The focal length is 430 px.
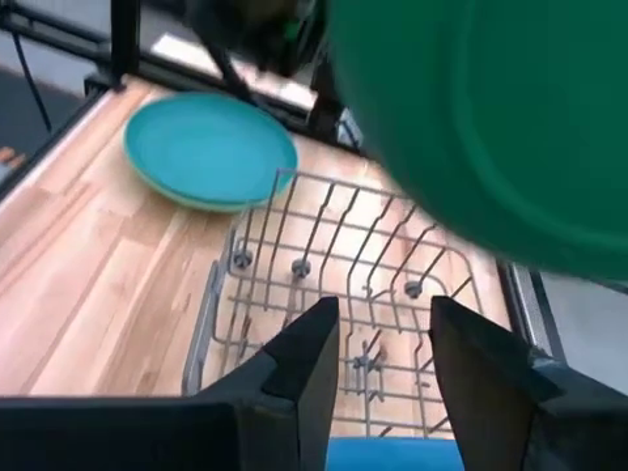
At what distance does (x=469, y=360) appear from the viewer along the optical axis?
76 millimetres

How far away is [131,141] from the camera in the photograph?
0.60 metres

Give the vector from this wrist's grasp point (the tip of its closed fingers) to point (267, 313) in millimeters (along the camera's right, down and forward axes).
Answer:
(-75, 79, 427)

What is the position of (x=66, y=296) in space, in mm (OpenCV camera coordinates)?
(-269, 67, 476)

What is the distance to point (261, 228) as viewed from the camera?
24.49 inches

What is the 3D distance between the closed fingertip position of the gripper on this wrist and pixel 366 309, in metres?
0.49

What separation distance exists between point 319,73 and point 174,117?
0.24 metres

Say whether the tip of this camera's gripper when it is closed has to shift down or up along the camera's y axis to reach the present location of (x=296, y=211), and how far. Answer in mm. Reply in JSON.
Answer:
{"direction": "up", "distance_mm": 57}

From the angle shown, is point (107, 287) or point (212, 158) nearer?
point (107, 287)

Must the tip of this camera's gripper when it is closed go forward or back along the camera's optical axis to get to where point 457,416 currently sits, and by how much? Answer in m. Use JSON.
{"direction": "back", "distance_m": 0.024}

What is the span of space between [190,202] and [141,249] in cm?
8.4

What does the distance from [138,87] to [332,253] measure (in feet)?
1.51

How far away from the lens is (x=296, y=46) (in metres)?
0.31

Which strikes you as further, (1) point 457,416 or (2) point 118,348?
(2) point 118,348

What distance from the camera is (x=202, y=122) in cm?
69.8

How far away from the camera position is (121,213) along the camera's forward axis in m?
0.57

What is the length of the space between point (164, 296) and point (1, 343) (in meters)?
0.15

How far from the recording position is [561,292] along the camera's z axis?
2032mm

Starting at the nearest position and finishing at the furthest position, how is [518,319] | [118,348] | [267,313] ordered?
1. [118,348]
2. [267,313]
3. [518,319]

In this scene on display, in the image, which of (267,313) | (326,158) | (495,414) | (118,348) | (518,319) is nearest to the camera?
(495,414)

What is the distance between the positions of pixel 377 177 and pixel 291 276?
12.61 inches

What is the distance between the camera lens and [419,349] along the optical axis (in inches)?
22.36

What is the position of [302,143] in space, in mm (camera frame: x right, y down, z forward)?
(-20, -174, 805)

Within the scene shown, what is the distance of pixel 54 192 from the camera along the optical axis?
56.1cm

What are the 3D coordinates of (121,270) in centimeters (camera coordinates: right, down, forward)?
(-22.8, 4.1, 51.6)

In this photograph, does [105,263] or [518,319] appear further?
[518,319]

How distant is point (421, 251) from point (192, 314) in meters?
0.39
